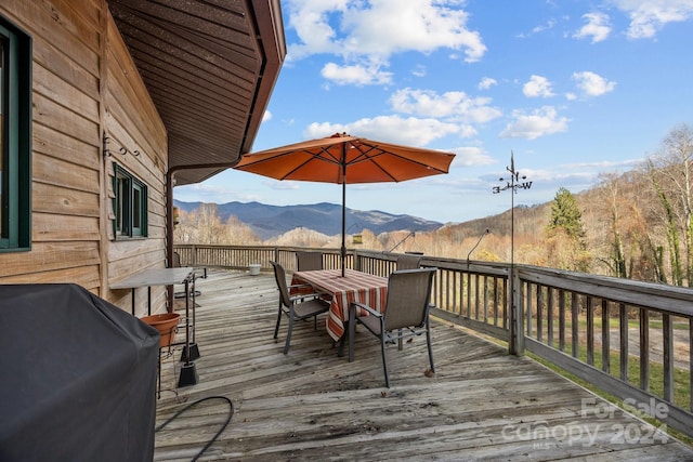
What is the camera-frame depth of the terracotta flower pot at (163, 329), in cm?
219.9
